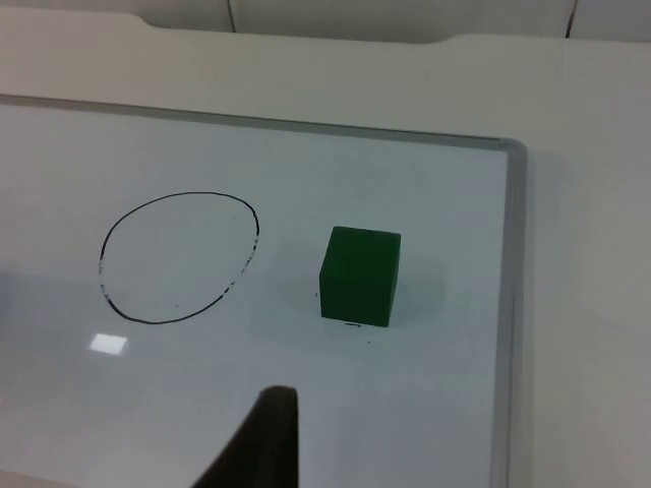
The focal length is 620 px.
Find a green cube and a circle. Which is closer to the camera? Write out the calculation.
Green cube: pixel (358, 277), depth ≈ 40.8 cm
Circle: pixel (184, 246), depth ≈ 50.6 cm
Compare the depths: 40.8 < 50.6
Closer to the camera: green cube
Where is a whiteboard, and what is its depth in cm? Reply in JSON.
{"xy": [116, 401], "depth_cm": 41.6}
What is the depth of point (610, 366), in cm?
41.4
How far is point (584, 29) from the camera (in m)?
0.677
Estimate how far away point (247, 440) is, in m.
0.094
